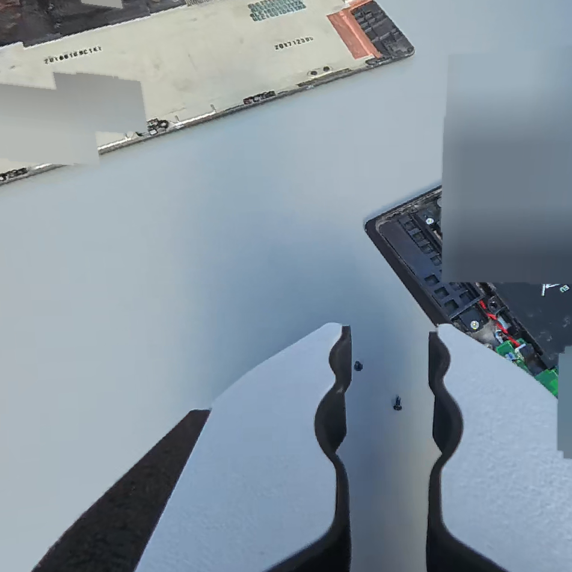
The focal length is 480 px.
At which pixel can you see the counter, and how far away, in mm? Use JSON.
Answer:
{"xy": [125, 290], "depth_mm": 257}

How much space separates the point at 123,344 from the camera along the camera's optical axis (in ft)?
0.790

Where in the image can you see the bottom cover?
(94,59)

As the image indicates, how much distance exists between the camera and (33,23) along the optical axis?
377mm

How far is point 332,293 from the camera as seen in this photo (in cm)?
23.6

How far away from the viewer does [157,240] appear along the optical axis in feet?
0.887

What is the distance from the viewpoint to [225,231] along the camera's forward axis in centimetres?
26.7

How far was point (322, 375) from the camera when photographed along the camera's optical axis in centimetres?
10.2

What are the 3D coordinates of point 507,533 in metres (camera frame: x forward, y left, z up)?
(0.060, -0.032, -0.036)

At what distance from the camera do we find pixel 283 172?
0.926 ft

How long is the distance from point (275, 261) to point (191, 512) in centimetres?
18.4

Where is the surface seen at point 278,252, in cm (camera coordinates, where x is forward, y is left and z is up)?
(25.5, 0.0, 1.4)

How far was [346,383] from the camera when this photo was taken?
122 millimetres

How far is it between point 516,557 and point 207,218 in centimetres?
23.7
